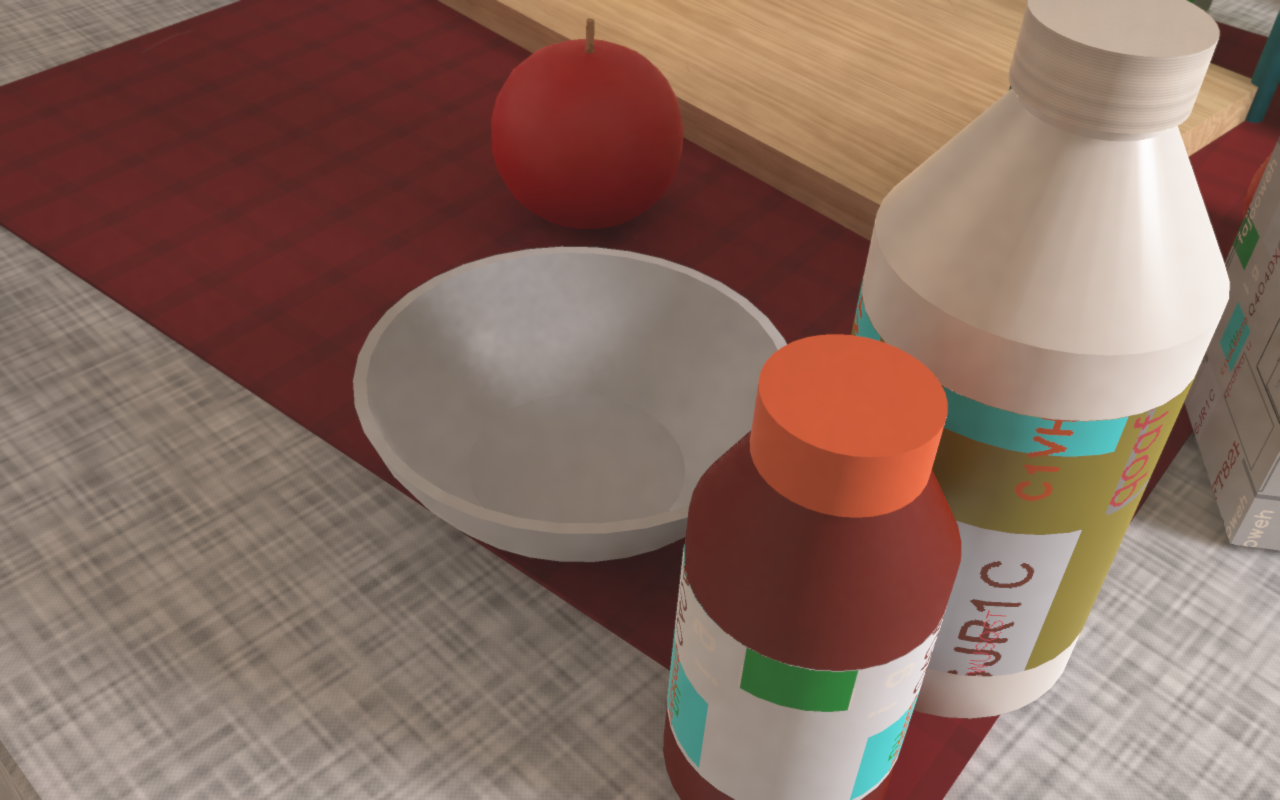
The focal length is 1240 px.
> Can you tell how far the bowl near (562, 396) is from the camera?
33.9 cm
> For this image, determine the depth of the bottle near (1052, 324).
20.5 cm
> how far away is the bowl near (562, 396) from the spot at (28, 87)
26.6 cm
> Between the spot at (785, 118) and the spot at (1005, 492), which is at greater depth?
The spot at (785, 118)
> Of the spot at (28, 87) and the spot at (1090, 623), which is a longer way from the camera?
The spot at (28, 87)
